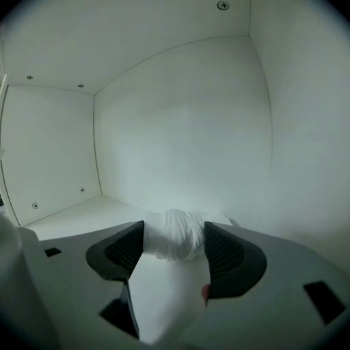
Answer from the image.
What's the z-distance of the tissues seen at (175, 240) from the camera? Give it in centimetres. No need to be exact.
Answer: It's 9 cm away.
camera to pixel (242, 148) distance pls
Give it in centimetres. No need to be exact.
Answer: 12 cm from the camera.
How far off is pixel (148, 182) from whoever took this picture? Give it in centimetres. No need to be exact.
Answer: The camera is 19 cm from pixel (148, 182).
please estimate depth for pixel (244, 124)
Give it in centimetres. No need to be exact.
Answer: 11 cm from the camera.
